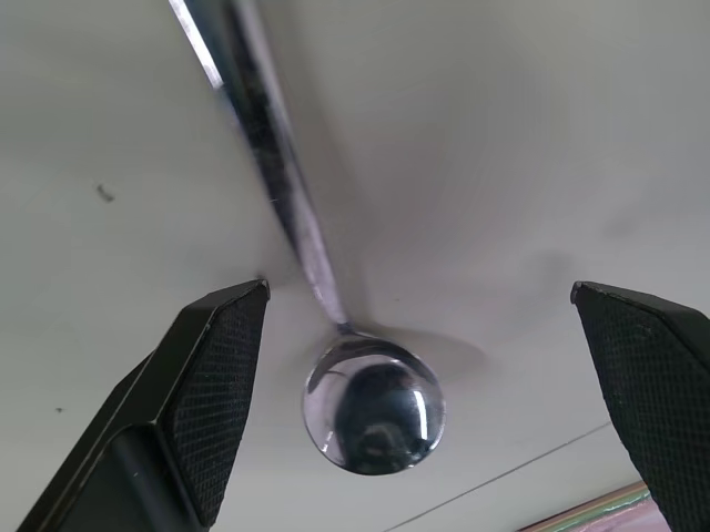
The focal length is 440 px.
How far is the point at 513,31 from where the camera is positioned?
8.2cm

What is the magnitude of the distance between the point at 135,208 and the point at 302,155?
0.04m

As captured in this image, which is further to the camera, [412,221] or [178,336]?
[412,221]

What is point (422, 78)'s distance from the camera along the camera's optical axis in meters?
0.08

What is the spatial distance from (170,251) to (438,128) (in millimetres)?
62

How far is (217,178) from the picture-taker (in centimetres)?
8.5

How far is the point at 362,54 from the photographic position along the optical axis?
7.8 centimetres

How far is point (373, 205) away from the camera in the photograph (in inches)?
3.75

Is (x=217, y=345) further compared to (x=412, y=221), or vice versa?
(x=412, y=221)

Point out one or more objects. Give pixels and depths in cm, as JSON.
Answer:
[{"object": "metal spoon", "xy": [375, 409], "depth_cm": 10.2}]

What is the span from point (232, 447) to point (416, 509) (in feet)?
0.55

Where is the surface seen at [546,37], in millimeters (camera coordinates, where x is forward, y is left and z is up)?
(84, -38, 44)

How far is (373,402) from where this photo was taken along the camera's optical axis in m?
0.10

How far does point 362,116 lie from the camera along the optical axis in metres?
0.09

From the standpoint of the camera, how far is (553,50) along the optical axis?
0.09 m

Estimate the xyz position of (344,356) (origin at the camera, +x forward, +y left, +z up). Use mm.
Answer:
(99, 1, -21)
